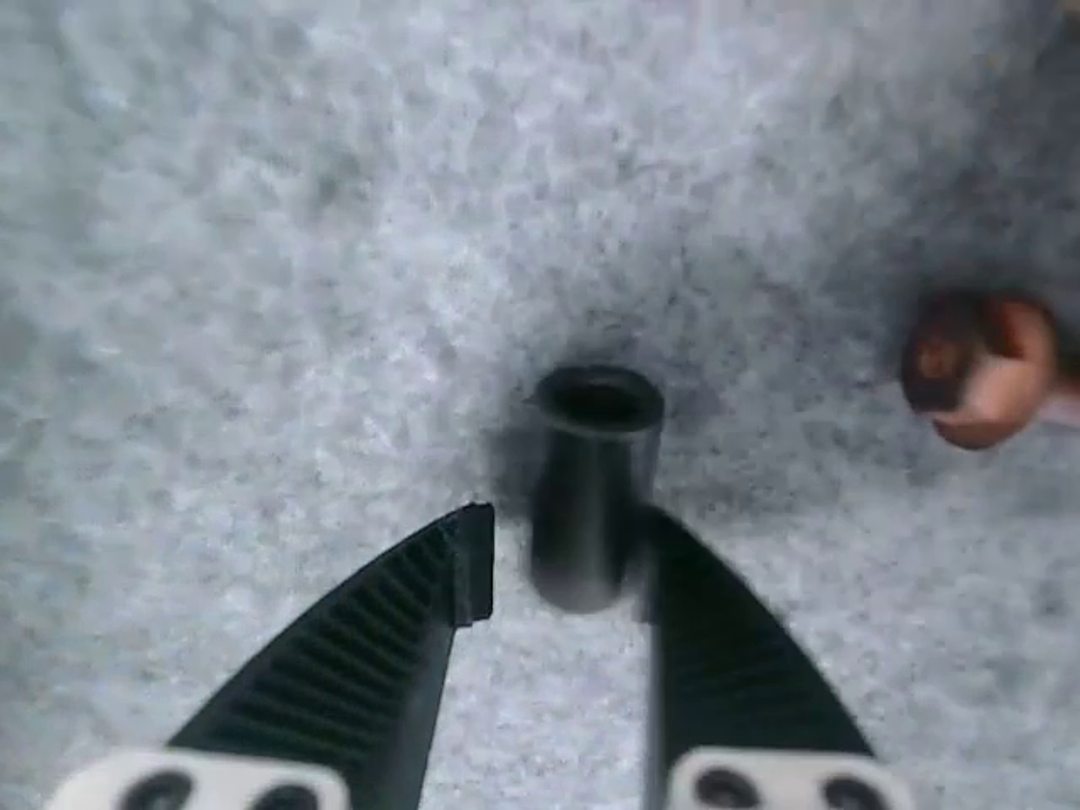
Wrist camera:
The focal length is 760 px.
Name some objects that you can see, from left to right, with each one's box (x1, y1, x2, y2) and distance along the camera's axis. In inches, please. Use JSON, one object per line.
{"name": "black cylinder", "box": [528, 366, 665, 614], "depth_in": 3.9}
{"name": "copper bolt", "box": [901, 292, 1080, 451], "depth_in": 3.7}

